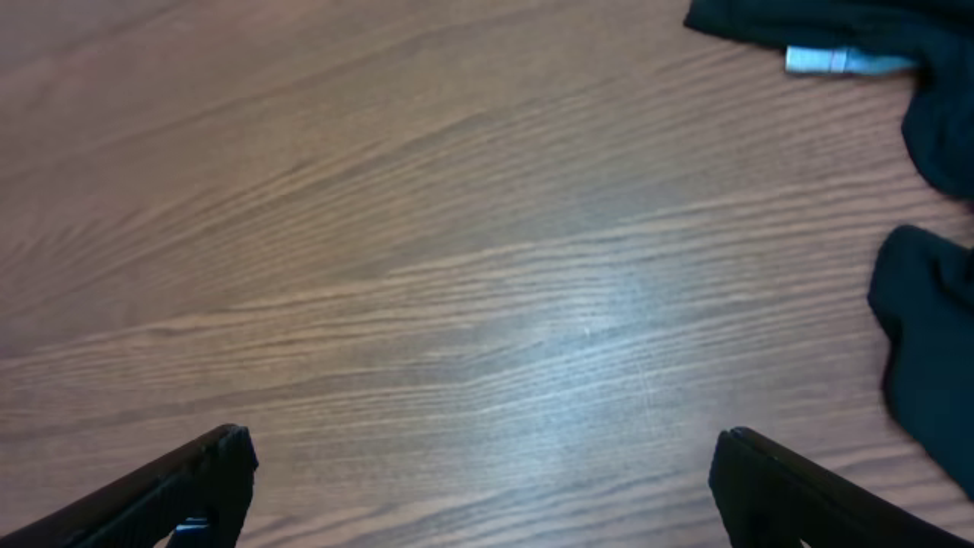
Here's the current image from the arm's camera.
Operator: Hand frame: the fabric at pixel (915,29)'s up/down offset from the tool axis? I need it in centimeters.
Robot: Up: 8.1 cm.
Operator: From the fingertips, how far forward (along the gripper axis) is the fabric at pixel (915,29)? I need it in centimeters.
Robot: 26.8 cm.
Operator: If you want to line up with the fabric at pixel (915,29), is it a left or a right move?
Robot: Right.
